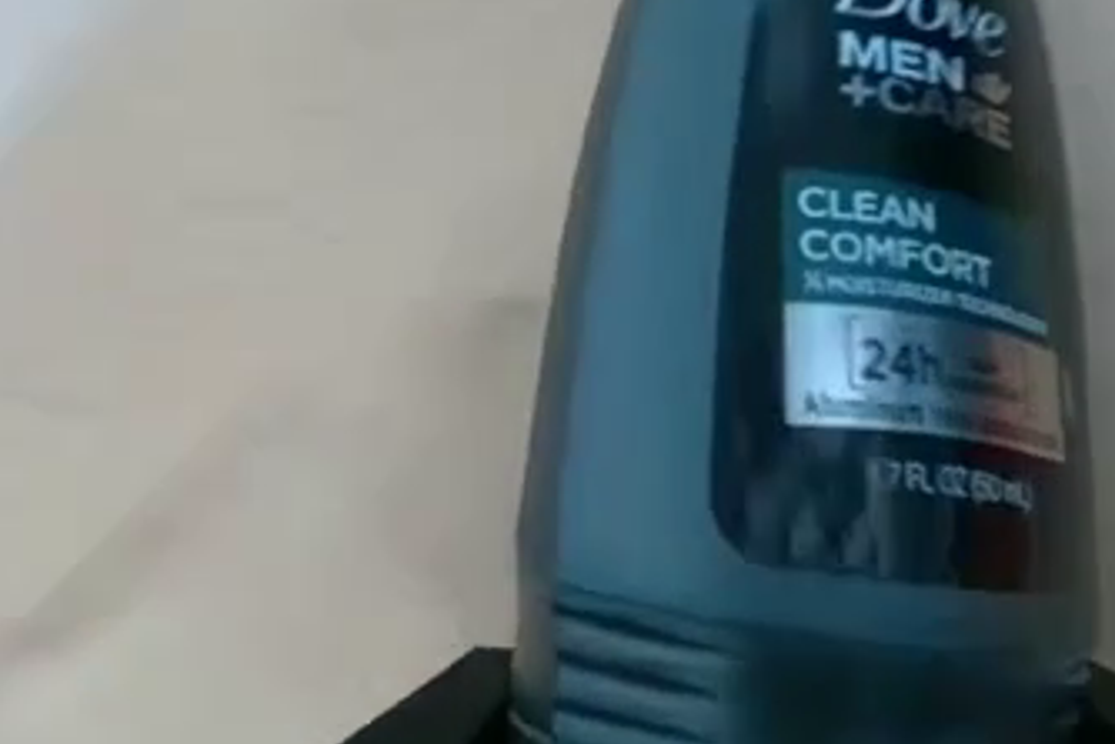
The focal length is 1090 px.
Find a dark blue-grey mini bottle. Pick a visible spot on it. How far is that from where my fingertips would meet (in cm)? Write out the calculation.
Where the fingertips would meet: pixel (773, 670), depth ≈ 11.0 cm
Dark blue-grey mini bottle: pixel (809, 625), depth ≈ 7.6 cm
Forward = object depth − fingertip depth = 7.6 − 11.0 = -3.4 cm
Right of the fingertips ≈ -0.1 cm
Down from the fingertips ≈ -0.9 cm
Straight-line distance = √(forward² + right² + down²) = √((-3.4)² + (-0.1)² + (-0.9)²) = 3.5 cm
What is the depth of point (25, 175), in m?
0.135
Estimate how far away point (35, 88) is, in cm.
13.4
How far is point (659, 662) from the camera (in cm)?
7.8
